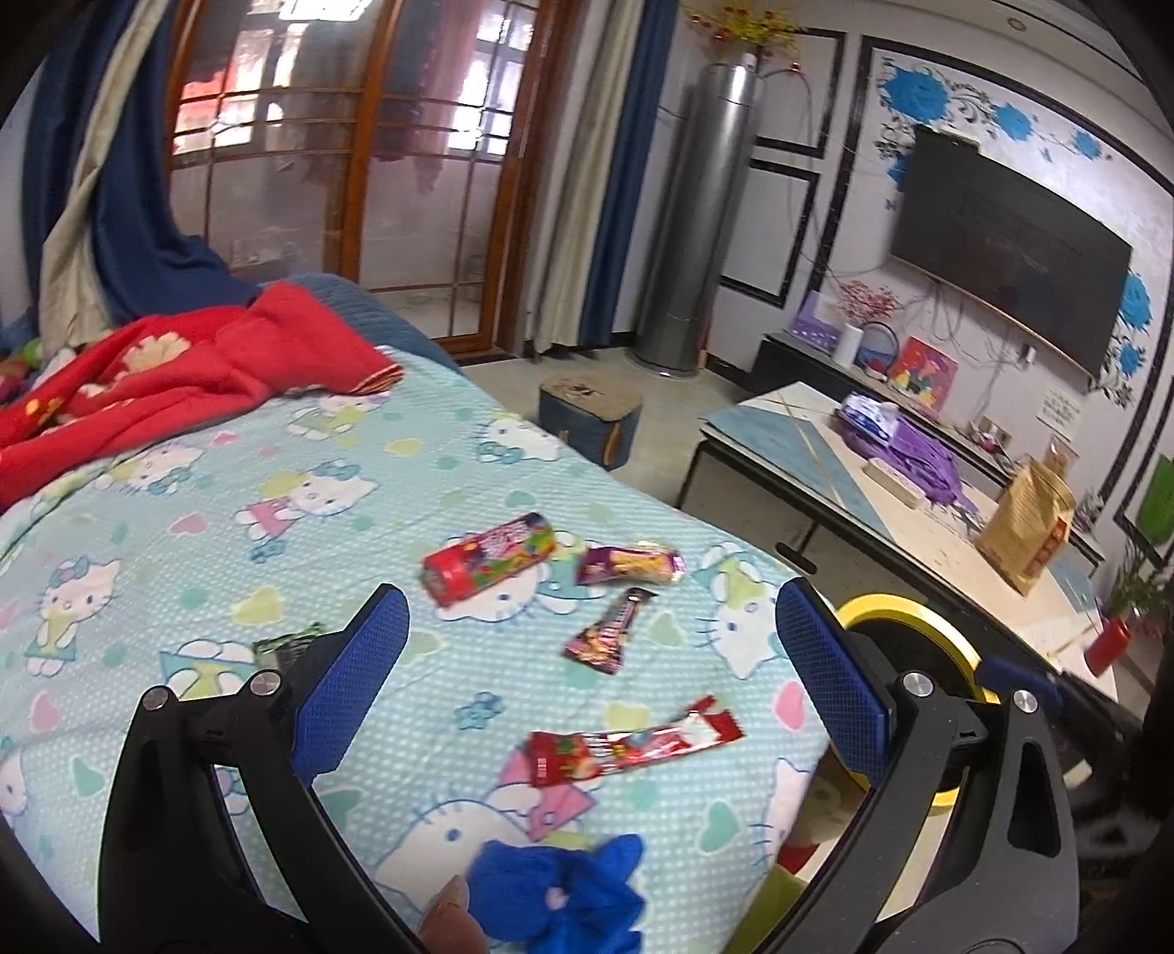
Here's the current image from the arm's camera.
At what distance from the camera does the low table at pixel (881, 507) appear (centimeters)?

79.7 centimeters from the camera.

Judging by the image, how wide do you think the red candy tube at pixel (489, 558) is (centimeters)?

I'd say 3.7 centimeters.

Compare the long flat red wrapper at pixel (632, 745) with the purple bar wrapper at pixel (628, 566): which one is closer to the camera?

The long flat red wrapper is nearer the lens.

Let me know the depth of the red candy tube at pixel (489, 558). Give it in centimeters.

Roughly 28.6 centimeters.

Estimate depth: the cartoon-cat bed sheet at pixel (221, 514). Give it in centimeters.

The depth is 27.5 centimeters.

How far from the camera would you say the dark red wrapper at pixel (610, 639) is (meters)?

Roughly 0.266 meters from the viewpoint.

